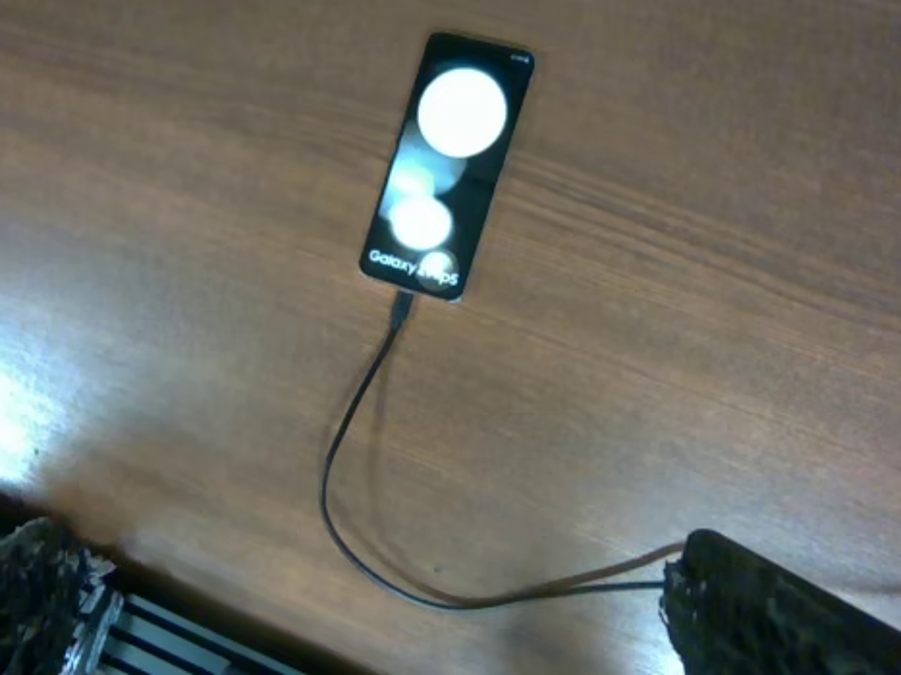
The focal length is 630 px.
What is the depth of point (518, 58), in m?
0.40
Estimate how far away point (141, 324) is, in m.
0.44
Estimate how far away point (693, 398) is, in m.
0.38
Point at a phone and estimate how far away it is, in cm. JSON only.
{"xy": [471, 83], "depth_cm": 40.3}
